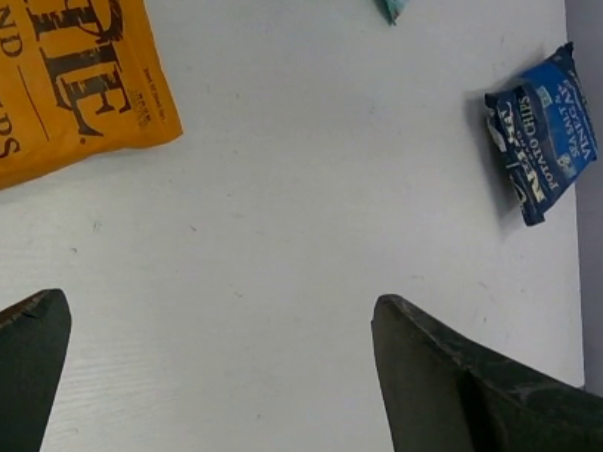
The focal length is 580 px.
Q1. Find the distance between the blue packet at (544, 136) and the camera. [m]
A1. 0.642 m

Q2. Find the distance between point (68, 2) and the camera. [m]
A2. 0.277 m

Q3. Find the distance between point (198, 161) and the camera. [m]
A3. 0.376 m

Q4. Find the distance between point (170, 271) and the camera. [m]
A4. 0.357 m

Q5. Find the distance between point (77, 247) and the camera. [m]
A5. 0.315 m

Q6. Find the distance between point (269, 247) and the camera. [m]
A6. 0.414 m

Q7. Camera distance of point (557, 62)? [m]
A7. 0.686 m

